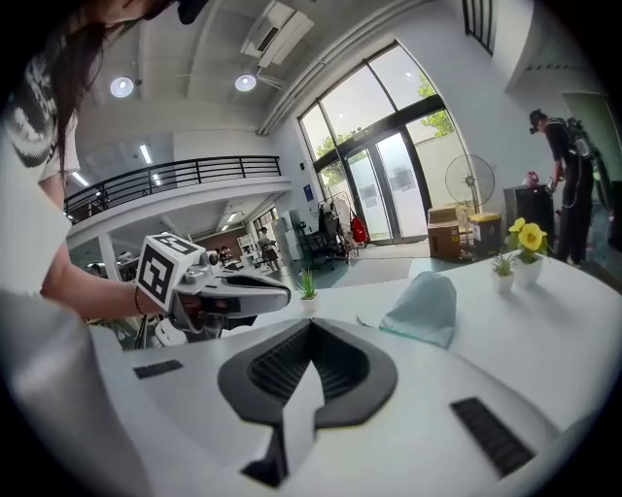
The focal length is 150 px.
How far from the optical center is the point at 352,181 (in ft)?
10.974

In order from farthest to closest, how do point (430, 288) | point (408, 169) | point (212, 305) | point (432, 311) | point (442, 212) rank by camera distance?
point (408, 169), point (442, 212), point (430, 288), point (432, 311), point (212, 305)

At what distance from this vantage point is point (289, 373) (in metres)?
0.074

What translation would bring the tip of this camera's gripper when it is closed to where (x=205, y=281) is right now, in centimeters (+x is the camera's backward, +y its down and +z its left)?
(-4.7, -0.9, 12.2)

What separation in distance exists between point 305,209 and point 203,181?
291.4 centimetres

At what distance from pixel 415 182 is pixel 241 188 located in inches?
162.14

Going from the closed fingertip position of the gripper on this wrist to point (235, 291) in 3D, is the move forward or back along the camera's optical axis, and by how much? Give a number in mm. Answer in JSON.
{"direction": "forward", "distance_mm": 44}

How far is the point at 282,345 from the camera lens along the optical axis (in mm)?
71

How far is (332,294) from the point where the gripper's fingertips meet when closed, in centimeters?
42.9

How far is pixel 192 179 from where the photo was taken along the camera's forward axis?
114.24 inches

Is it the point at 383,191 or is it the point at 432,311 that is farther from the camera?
the point at 383,191

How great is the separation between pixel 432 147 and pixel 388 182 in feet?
3.721

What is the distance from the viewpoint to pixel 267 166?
13.870ft

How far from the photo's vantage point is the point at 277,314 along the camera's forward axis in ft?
1.575

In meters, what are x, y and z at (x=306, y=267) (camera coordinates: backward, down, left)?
(-3.556, 0.555, 0.111)

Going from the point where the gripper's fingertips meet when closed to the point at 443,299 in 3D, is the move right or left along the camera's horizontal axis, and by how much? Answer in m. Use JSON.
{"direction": "right", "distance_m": 0.273}

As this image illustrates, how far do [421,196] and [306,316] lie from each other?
3116 millimetres

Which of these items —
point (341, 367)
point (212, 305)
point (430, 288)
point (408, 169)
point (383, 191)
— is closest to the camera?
point (341, 367)

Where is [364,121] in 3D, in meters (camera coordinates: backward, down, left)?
(-2.557, -2.725, -1.188)

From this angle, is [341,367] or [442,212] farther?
[442,212]

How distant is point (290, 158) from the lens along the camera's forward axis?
407.4 centimetres

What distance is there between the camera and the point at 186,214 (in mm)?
3260

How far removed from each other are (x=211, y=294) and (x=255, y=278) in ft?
0.227

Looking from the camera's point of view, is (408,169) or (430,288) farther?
(408,169)

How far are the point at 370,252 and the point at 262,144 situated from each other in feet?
15.268

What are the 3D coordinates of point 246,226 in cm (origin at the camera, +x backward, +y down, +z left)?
(-567.9, -74.9, 265.3)

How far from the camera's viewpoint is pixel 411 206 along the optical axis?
8.515 ft
